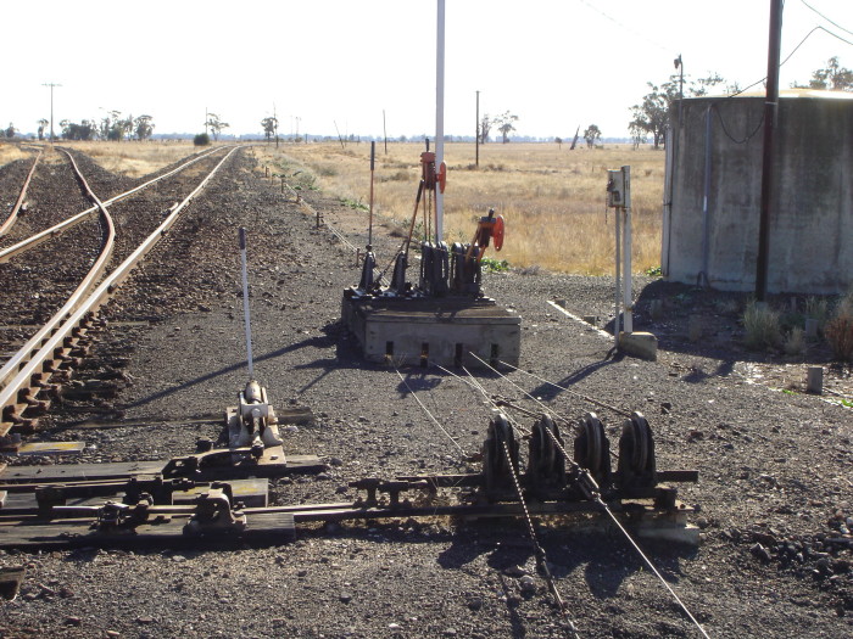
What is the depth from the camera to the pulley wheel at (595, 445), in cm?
524.6
